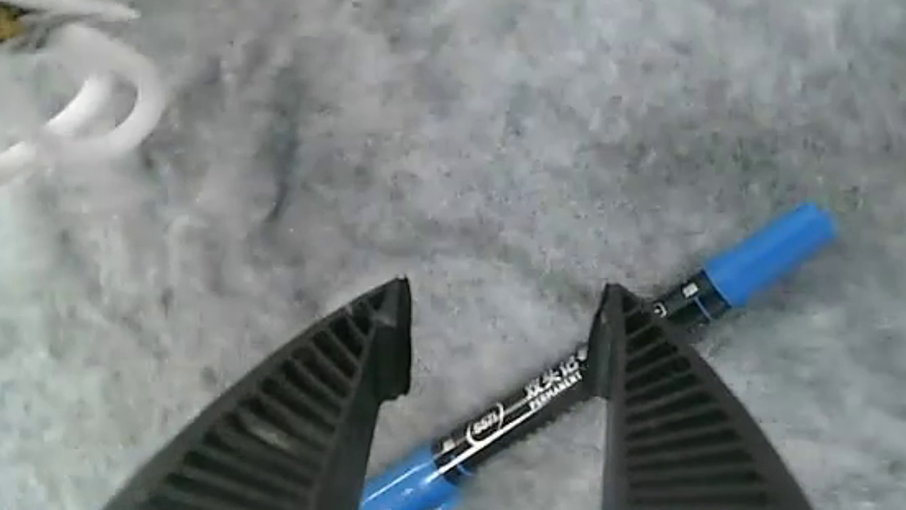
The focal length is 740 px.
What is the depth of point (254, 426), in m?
0.095
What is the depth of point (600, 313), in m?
0.123
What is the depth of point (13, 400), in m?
0.229
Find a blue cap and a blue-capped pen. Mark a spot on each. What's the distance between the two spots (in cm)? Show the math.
Blue cap: pixel (744, 268), depth ≈ 15.8 cm
Blue-capped pen: pixel (403, 499), depth ≈ 18.4 cm
Difference in the image plane ≈ 9.6 cm
Depth difference = 18.4 − 15.8 = 2.6 cm
Total distance = √(difference in the image plane² + depth difference²) = √(9.6² + 2.6²) = 9.9 cm
